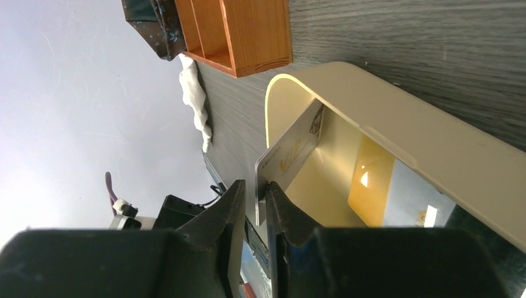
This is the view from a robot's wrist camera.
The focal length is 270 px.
remaining end effector advance to the thin credit card in cm?
Answer:
1.0 cm
State whether the thin credit card appears left or right of the gripper.
a) left
b) right
Answer:
b
